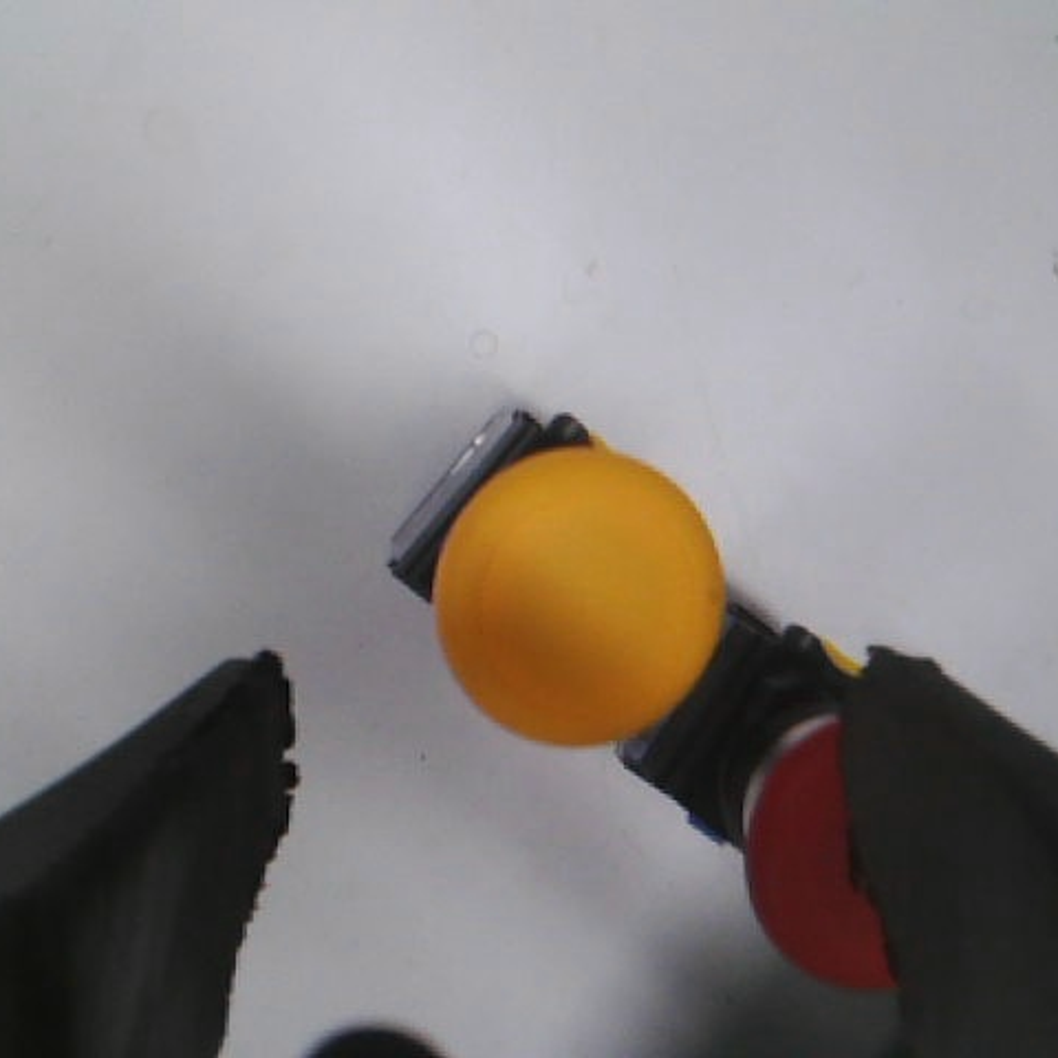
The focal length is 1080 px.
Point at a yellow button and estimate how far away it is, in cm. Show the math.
Location: (578, 583)
Edges: (474, 701), (681, 494)
Apparent size = √((681 - 474)² + (701 - 494)²) = 293 px
True size ≈ 3.8 cm
Distance = focal length · true size / apparent size = 1080 · 3.8 / 293 = 14.0 cm
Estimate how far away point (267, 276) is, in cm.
20.1
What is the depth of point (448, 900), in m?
0.218
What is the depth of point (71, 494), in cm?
19.7
